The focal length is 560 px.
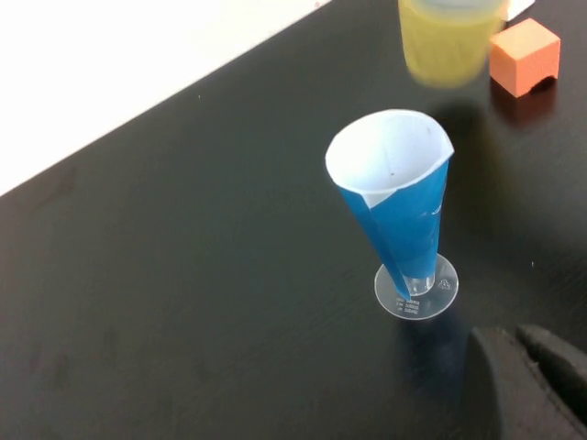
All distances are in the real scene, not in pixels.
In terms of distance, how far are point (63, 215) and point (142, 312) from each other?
0.16m

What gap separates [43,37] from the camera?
0.50 metres

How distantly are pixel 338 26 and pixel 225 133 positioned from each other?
177mm

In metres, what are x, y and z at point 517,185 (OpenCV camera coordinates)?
(0.156, -0.028, 0.394)

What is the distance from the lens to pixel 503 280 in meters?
0.35

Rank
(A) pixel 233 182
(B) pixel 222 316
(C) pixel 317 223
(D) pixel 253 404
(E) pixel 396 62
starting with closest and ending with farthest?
1. (D) pixel 253 404
2. (B) pixel 222 316
3. (C) pixel 317 223
4. (A) pixel 233 182
5. (E) pixel 396 62

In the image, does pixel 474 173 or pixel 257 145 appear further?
pixel 257 145

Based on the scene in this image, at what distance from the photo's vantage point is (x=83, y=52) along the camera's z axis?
1.716 ft

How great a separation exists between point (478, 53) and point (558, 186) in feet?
0.35

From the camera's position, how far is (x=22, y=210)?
53.5 centimetres

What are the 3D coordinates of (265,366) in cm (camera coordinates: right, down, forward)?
(-1.9, 9.0, 35.9)

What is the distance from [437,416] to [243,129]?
31.5cm

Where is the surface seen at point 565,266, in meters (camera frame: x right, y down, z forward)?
(0.166, 0.025, 0.346)

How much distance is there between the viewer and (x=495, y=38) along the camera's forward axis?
45.0cm

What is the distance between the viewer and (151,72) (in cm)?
56.9

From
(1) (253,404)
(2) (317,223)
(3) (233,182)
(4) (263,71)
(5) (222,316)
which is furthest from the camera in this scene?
(4) (263,71)

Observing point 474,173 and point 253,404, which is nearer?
point 253,404

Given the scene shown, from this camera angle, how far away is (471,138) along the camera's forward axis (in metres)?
0.43

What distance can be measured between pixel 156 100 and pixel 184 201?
16.3 centimetres

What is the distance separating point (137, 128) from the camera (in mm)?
570

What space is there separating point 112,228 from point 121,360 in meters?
0.13

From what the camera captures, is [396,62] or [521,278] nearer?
[521,278]

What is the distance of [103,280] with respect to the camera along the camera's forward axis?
1.468 feet
